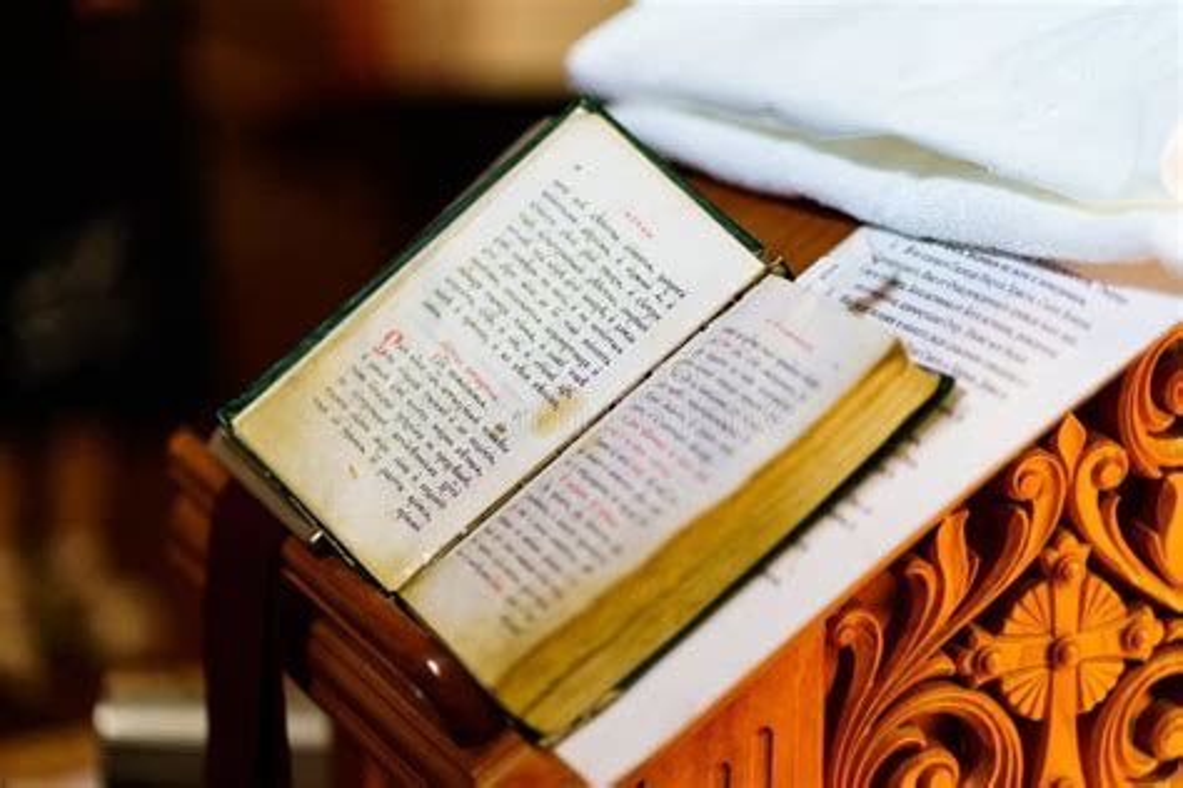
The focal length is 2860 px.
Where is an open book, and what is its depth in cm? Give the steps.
Position in the image: (570, 417)
Endpoints: (265, 502), (889, 332)
Span in pixels = √((889 − 265)² + (502 − 332)²) = 647 px
Actual span ≈ 21.3 cm
Depth = focal length × actual span ÷ span in pixels = 2860 × 21.3 ÷ 647 = 94.2 cm
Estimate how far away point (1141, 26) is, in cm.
98.8
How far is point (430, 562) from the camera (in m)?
0.93
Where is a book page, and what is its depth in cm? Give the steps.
Position in the image: (492, 345)
Endpoints: (308, 504), (677, 190)
Span in pixels = √((677 − 308)² + (504 − 190)²) = 485 px
Actual span ≈ 16.5 cm
Depth = focal length × actual span ÷ span in pixels = 2860 × 16.5 ÷ 485 = 97.3 cm
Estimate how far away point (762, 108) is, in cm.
106.7
